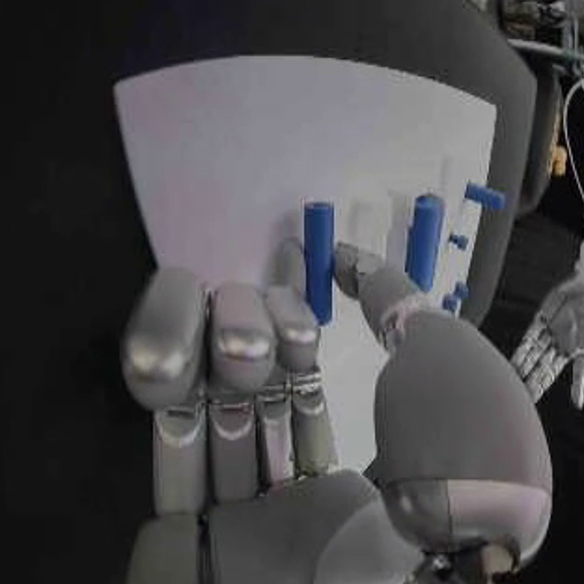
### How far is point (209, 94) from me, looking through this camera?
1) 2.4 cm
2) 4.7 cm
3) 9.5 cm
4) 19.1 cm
3

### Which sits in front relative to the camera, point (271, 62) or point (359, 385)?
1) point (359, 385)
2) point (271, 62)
2

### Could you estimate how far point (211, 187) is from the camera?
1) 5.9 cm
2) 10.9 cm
2

